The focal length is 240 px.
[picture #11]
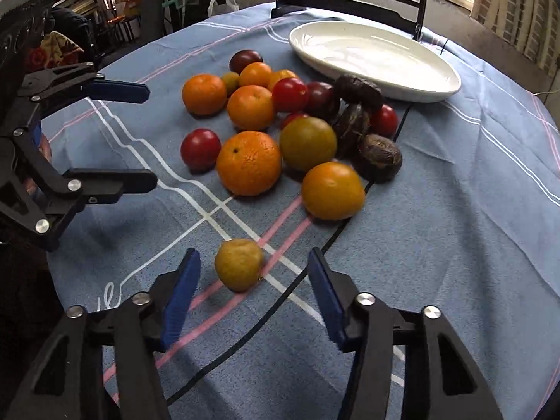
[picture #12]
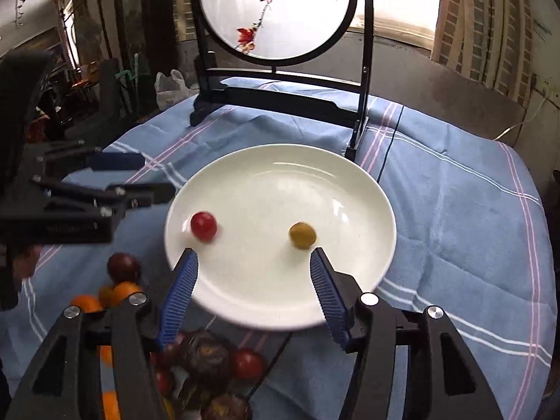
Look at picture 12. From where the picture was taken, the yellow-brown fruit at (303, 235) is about 23.5 centimetres away.
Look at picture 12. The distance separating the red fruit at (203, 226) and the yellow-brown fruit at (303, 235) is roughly 10.5 centimetres.
